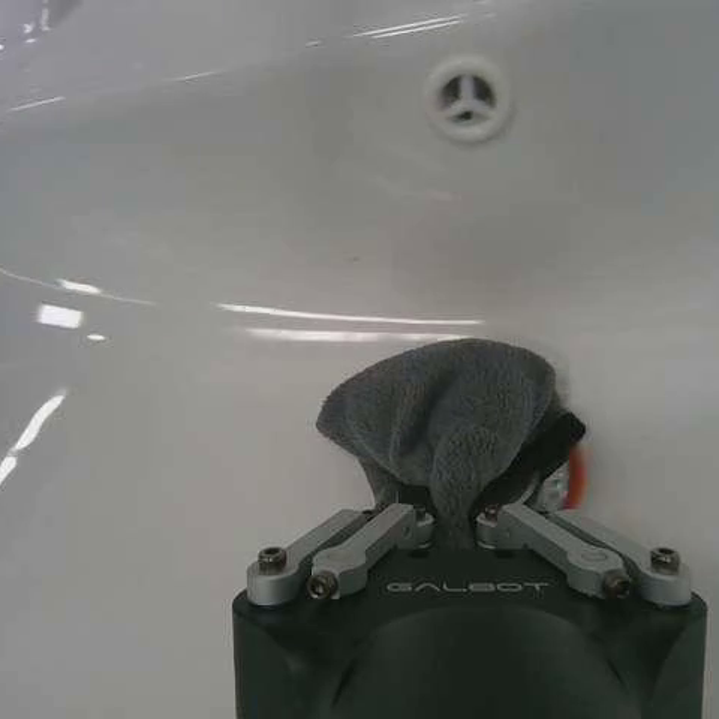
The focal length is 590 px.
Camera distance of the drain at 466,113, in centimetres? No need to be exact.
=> 21 cm
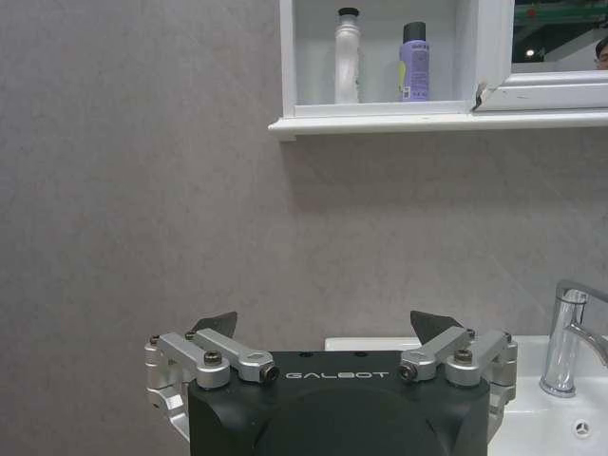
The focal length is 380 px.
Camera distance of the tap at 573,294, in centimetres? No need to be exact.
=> 58 cm
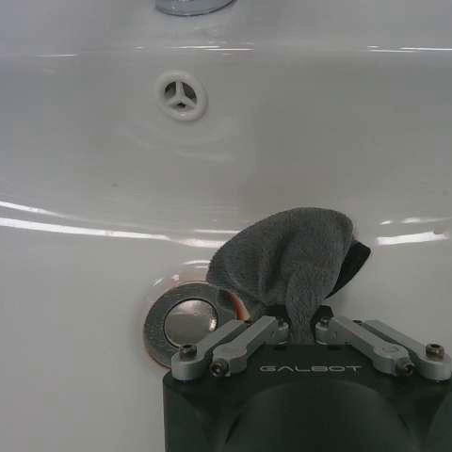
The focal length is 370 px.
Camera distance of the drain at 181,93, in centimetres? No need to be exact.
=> 21 cm
